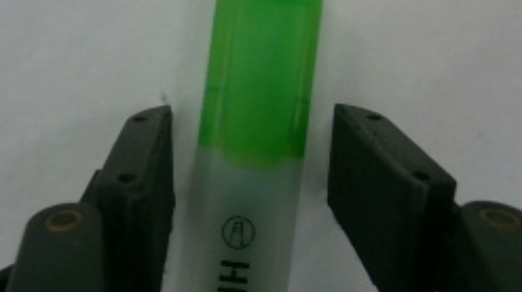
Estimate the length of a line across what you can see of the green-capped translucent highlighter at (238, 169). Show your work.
Physical size ≈ 2.1 cm
Edge pixels: (196, 164), (300, 177)
Size in the image = √((300 - 196)² + (177 - 164)²) = 105 px
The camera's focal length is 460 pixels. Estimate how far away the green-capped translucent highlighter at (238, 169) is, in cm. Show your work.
Depth = focal length × physical size / size in the image = 460 × 2.1 / 105 = 9.2 cm
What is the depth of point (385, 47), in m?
0.11
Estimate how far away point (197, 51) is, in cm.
11.3
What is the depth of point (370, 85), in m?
0.11
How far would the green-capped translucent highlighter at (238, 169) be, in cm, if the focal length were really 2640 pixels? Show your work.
Depth = focal length × physical size / size in the image = 2640 × 2.1 / 105 = 52.8 cm
